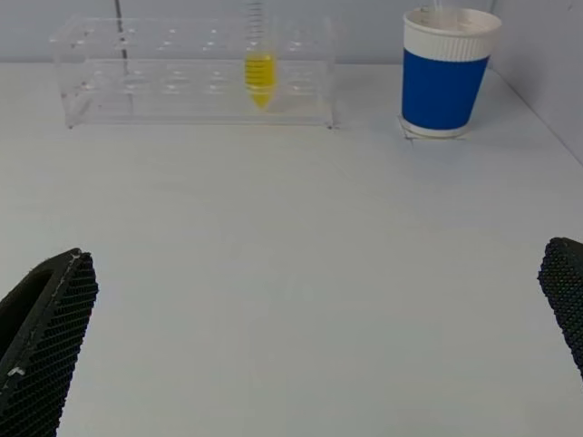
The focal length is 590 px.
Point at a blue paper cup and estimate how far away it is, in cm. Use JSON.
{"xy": [451, 35], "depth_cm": 44.2}
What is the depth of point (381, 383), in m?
0.29
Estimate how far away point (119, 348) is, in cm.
30.3
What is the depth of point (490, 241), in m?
0.38
